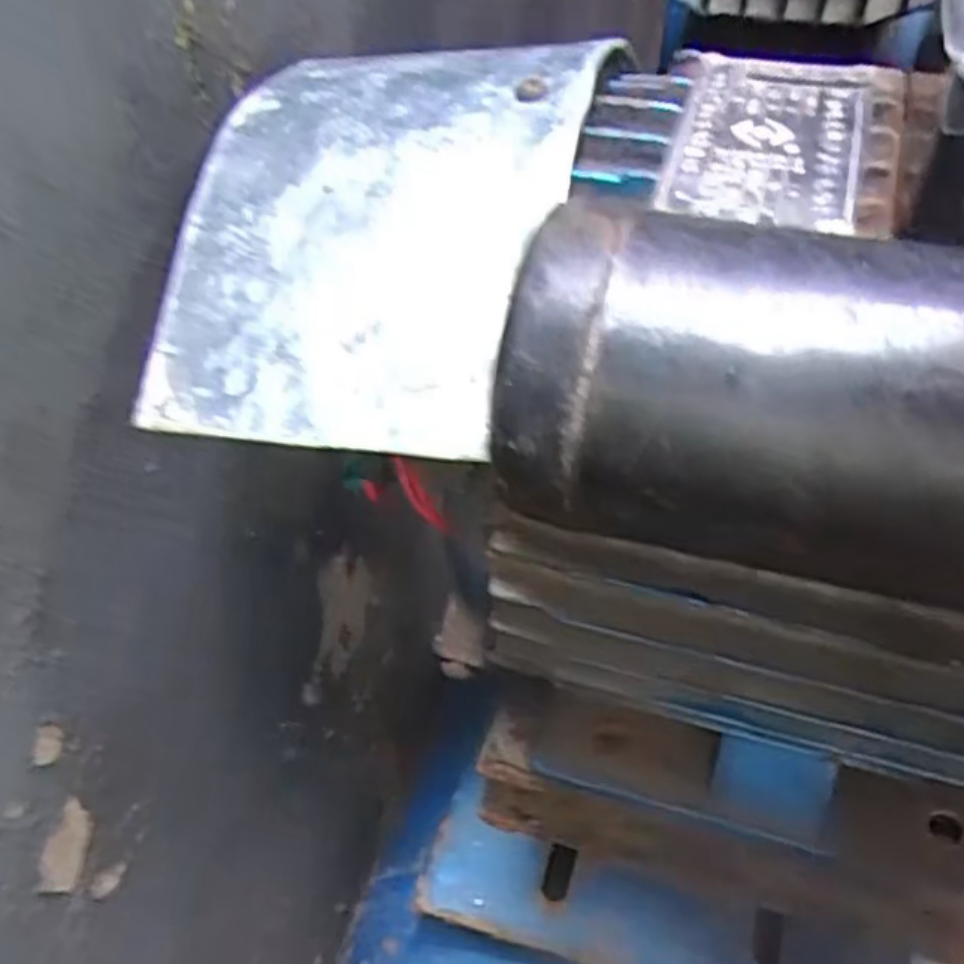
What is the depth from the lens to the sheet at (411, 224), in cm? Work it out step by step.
Edge pixels: (134, 423), (628, 47)
Real size across the view: about 14.5 cm
Size in pixels = sqrt((628 - 134)^2 + (423 - 47)^2) = 621 px
Focal length: about 900 px
Depth = focal length * real size / size in pixels = 900 * 14.5 / 621 = 21.0 cm
